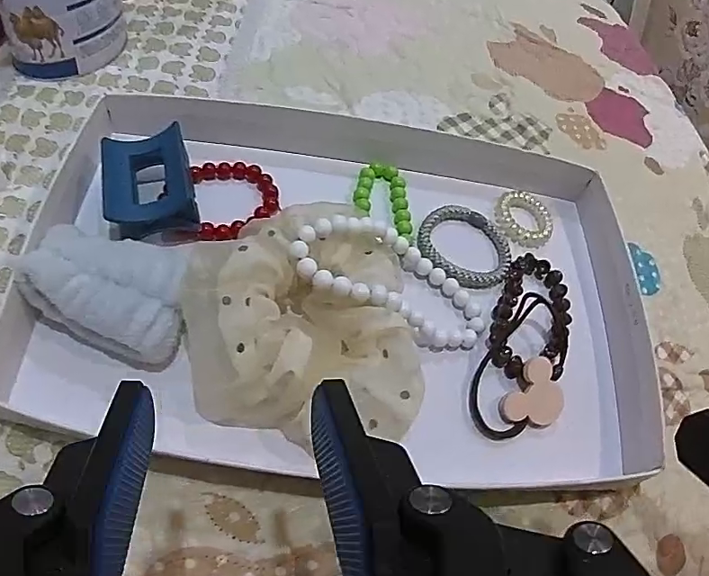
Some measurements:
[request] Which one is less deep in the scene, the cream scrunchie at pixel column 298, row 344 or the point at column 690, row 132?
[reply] cream scrunchie at pixel column 298, row 344
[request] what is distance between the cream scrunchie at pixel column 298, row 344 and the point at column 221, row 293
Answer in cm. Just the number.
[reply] 4
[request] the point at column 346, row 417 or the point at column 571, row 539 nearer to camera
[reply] point at column 571, row 539
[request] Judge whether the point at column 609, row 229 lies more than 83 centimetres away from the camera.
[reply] No
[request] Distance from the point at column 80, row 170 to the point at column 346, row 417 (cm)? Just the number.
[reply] 26
